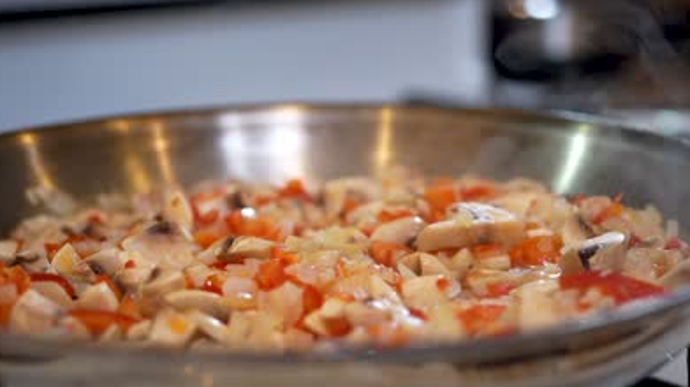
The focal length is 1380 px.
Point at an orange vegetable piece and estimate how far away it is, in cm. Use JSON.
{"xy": [611, 285], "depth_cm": 41.2}
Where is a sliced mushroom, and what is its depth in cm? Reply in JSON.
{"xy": [472, 227], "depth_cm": 48.4}
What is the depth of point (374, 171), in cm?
59.3
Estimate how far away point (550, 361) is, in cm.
35.9
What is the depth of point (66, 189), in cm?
56.0
